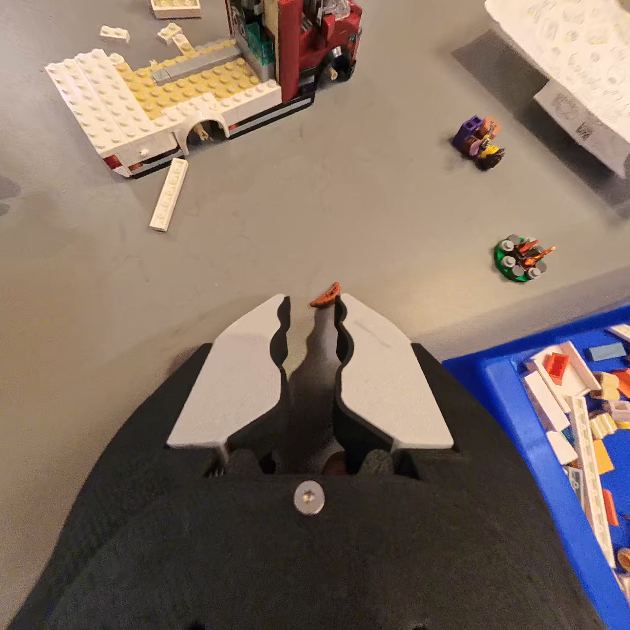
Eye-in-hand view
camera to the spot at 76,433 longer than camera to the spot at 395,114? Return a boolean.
False
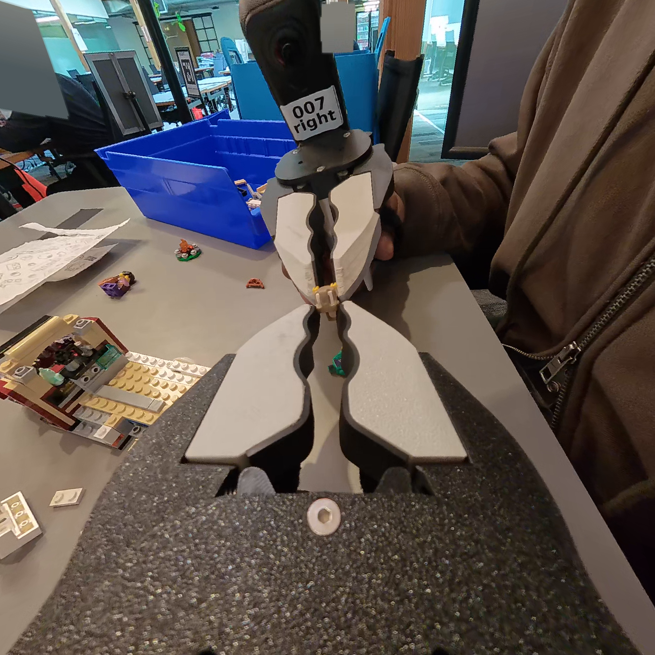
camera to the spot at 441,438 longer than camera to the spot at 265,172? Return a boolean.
False
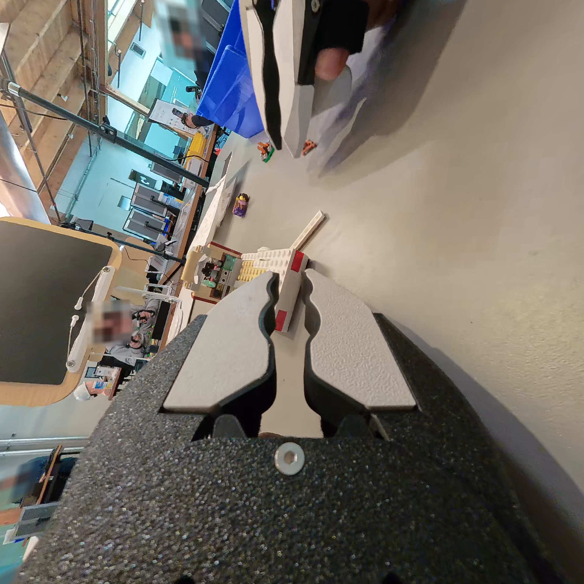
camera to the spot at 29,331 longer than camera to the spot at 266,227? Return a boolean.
True
